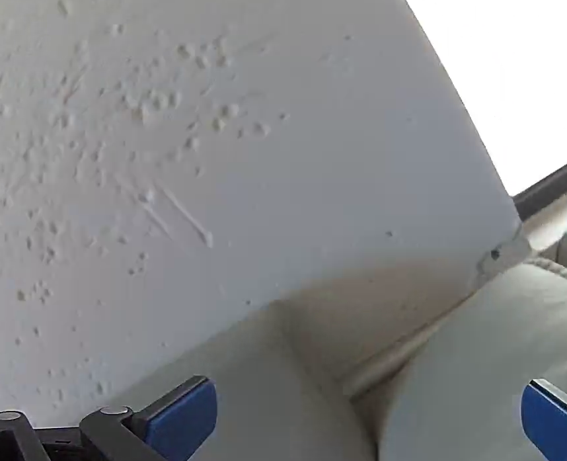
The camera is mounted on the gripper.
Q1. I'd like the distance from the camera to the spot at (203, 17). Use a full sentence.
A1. The image puts the spot at (203, 17) at a depth of 0.601 m.

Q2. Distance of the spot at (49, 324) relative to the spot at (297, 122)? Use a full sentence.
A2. In the real scene, the spot at (297, 122) and the spot at (49, 324) are separated by 0.431 m, point to point.

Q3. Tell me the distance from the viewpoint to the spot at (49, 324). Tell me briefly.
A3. The spot at (49, 324) is at a depth of 0.622 m.

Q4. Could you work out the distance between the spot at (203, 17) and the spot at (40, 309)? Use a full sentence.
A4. The distance separating the spot at (203, 17) and the spot at (40, 309) is roughly 0.440 m.

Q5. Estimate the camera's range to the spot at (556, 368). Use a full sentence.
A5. In this image, the depth of the spot at (556, 368) is roughly 0.357 m.

